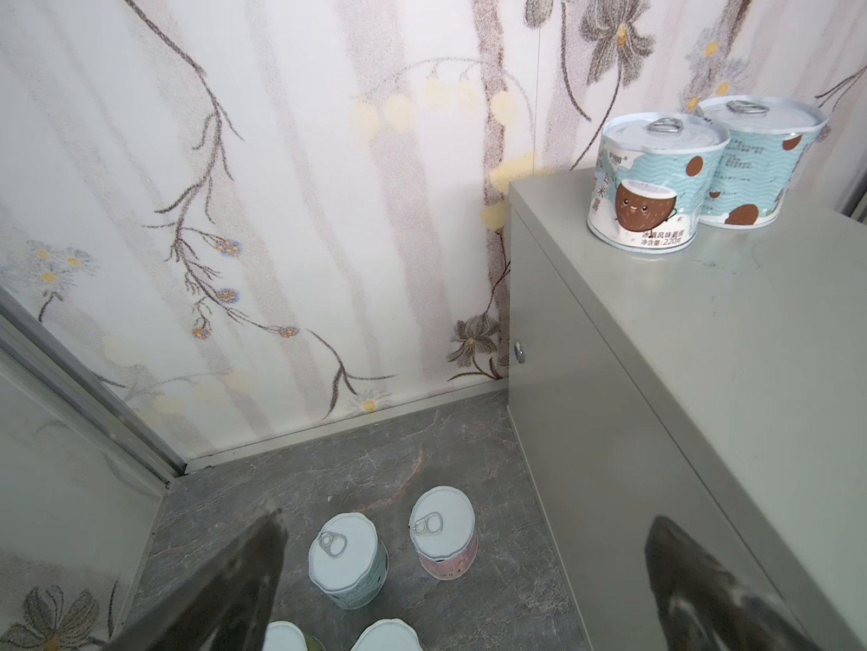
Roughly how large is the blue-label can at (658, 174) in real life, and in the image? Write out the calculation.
Physical span ~ 9.3 cm
Opposite edges: (643, 252), (670, 113)
Span in the image = sqrt((670 - 643)**2 + (252 - 113)**2) = 142 px
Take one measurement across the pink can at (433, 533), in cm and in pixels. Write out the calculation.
Physical span ~ 7.2 cm
Opposite edges: (410, 537), (475, 528)
Span in the image = sqrt((475 - 410)**2 + (537 - 528)**2) = 66 px
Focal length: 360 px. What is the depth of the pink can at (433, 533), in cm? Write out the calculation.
Distance = focal length * physical span / span in the image = 360 * 7.2 / 66 = 39.3 cm
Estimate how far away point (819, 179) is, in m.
0.598
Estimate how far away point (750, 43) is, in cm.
43.8
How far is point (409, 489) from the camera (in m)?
0.502
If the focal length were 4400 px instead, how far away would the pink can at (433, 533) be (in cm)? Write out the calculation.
Distance = focal length * physical span / span in the image = 4400 * 7.2 / 66 = 480.0 cm
